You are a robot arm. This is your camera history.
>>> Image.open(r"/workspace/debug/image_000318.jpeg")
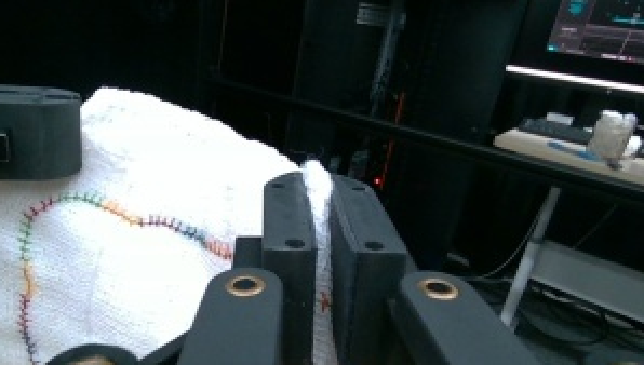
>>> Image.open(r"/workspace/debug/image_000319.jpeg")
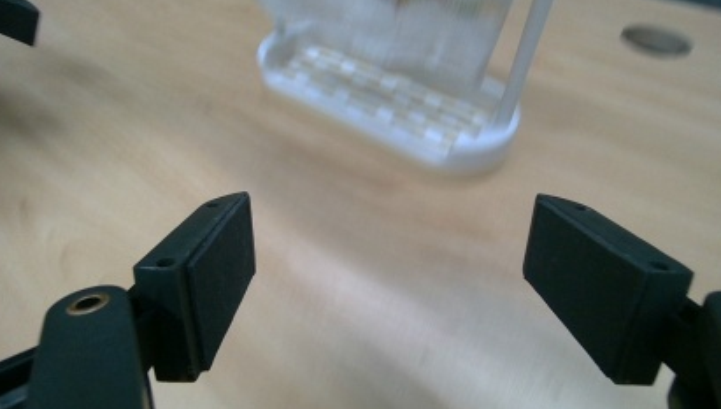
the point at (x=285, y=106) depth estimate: 24.4 cm
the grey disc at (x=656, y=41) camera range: 29.9 cm
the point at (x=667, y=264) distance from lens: 6.6 cm
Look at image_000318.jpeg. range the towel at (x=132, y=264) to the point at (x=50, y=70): 130.1 cm
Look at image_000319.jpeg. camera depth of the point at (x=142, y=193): 19.8 cm
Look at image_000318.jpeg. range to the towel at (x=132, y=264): 10.6 cm
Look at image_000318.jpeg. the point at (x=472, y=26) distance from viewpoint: 166.1 cm
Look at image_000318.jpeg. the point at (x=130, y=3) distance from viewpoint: 128.7 cm
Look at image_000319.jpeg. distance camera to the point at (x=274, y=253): 17.5 cm
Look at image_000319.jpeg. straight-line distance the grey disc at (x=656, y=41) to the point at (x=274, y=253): 33.6 cm
